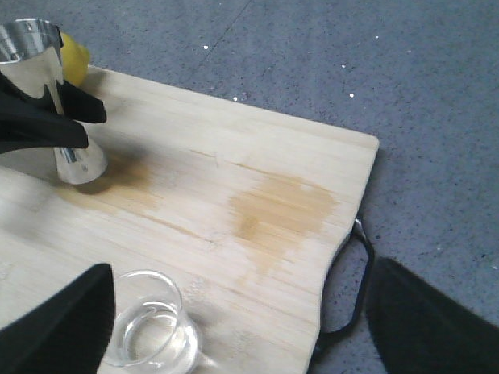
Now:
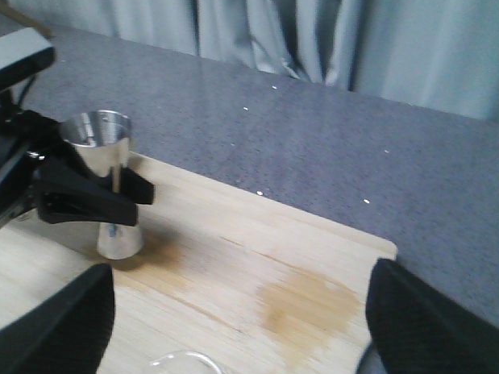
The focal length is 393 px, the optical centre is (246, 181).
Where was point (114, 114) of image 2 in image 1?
[36, 21]
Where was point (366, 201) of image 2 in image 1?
[351, 95]
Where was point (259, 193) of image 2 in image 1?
[235, 98]
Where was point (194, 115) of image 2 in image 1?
[162, 18]
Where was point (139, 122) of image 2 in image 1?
[103, 32]
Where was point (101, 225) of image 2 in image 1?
[55, 150]
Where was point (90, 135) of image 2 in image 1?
[14, 50]
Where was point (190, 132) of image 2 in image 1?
[159, 38]
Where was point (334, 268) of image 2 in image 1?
[310, 171]
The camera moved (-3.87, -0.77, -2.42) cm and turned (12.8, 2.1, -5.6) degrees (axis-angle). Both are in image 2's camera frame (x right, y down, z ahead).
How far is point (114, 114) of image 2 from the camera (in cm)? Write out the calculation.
Match in image 1: (36, 21)
Lens distortion: small
Without the rotation = (36, 21) rotated by (-12.8, -2.1, 5.6) degrees = (44, 95)
Parallax in x = 44 - 114 = -70 px
Pixels from centre = 44 - 246 = -202 px
Depth = (focal length × move right - pixels from centre × move ahead) / parallax = (393 × (-3.87) - (-202) × (-2.42)) / (-70) = (-1520.91 - 488.84) / (-70) = -2009.75 / (-70) = 28.7 cm
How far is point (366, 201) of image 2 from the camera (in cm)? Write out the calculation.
Match in image 1: (351, 95)
Lens distortion: small
Without the rotation = (351, 95) rotated by (-12.8, -2.1, 5.6) degrees = (337, 194)
Parallax in x = 337 - 366 = -29 px
Pixels from centre = 337 - 246 = 91 px
Depth = (focal length × move right - pixels from centre × move ahead) / parallax = (393 × (-3.87) - 91 × (-2.42)) / (-29) = (-1520.91 - (-220.22)) / (-29) = -1300.69 / (-29) = 44.9 cm
